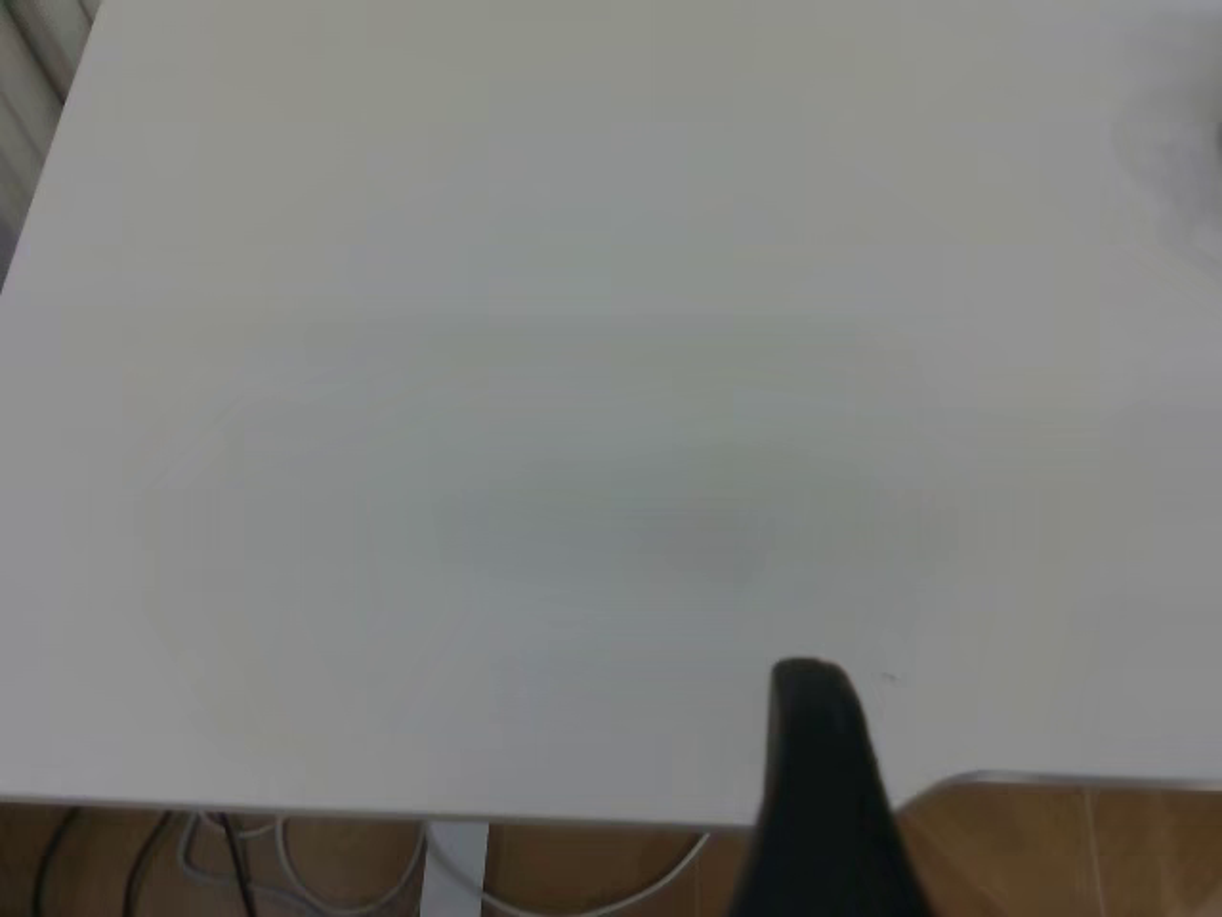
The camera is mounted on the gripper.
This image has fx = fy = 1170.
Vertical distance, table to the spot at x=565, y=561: 0 cm
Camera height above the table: 46 cm
